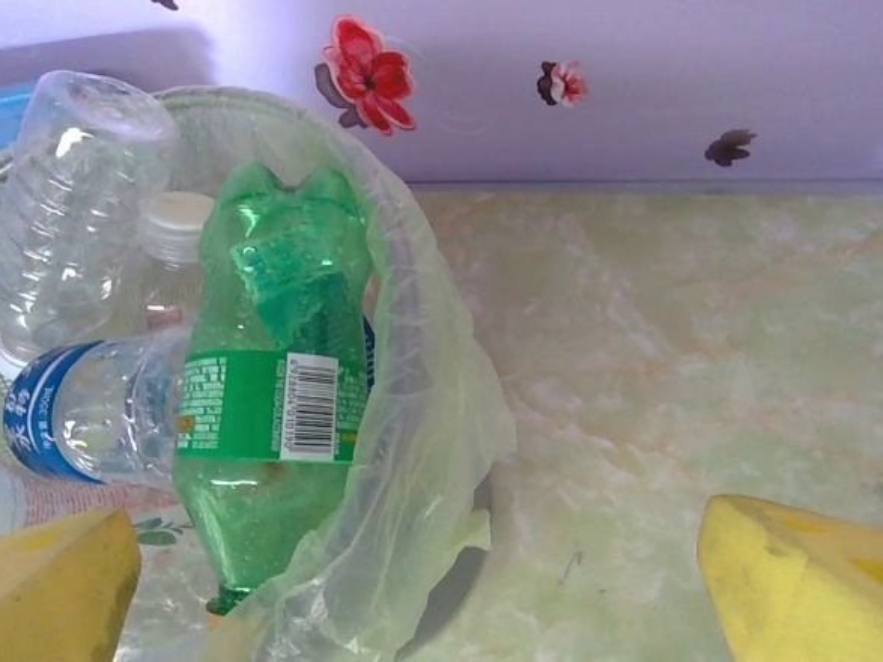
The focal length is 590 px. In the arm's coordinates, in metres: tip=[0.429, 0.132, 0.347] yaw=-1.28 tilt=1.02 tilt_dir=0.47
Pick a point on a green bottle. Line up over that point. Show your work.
Green bottle: pixel (274, 391)
Where the gripper would land: (565, 628)
Gap right in the image ≈ -0.058 m
Gap up in the image ≈ 0.052 m
Image right, in the arm's axes = (cos(yaw), sin(yaw)) = (cos(-1.28), sin(-1.28)) = (0.287, -0.958)
Image up, in the arm's axes = (-sin(yaw), cos(yaw)) = (0.958, 0.287)
Move = gap right × image right + gap up × image up = -0.058 × (0.287, -0.958) + 0.052 × (0.958, 0.287) = (0.033, 0.070) m
Goal = tip + move = (0.429, 0.132) + (0.033, 0.070) = (0.462, 0.202) m
Distance to move = √(0.033² + 0.070²) = 0.077 m
Lined up before moving (within 0.02 m)? 0.077 ≥ 0.02, so no
